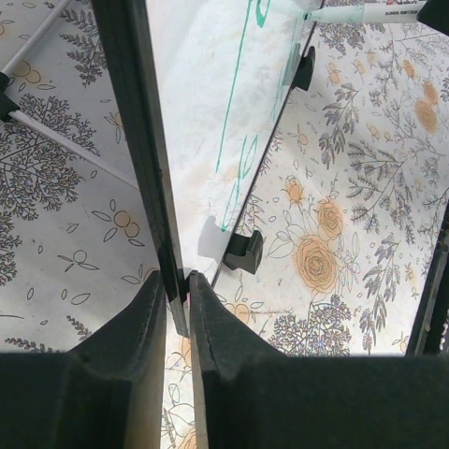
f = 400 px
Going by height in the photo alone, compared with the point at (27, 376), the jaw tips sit higher.
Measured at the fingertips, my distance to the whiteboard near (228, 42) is 8.4 cm.
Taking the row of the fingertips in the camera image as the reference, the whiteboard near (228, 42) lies above it.
